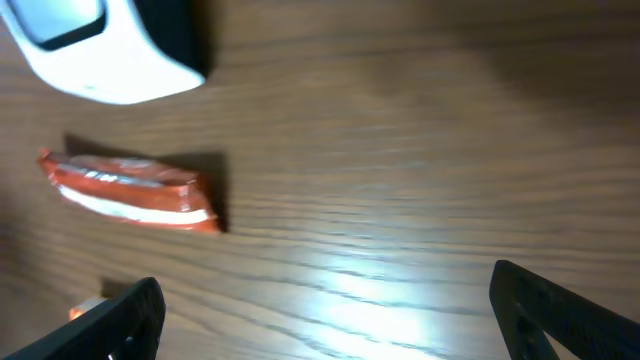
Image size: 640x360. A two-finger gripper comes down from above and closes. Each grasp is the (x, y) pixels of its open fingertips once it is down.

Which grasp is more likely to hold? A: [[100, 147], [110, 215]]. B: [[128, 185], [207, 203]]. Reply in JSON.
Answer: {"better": "A", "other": "too_narrow"}

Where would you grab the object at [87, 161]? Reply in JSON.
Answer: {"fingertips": [[160, 150], [161, 234]]}

